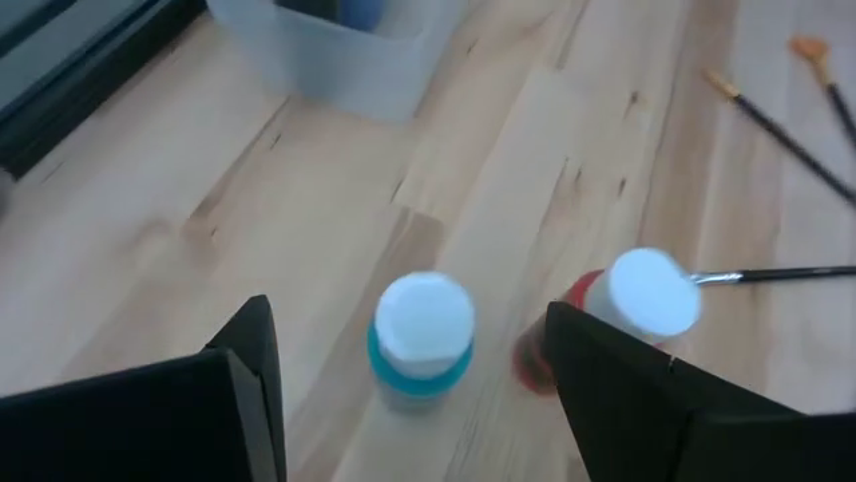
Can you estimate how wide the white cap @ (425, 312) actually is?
2.6cm
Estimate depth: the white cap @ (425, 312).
11.5cm
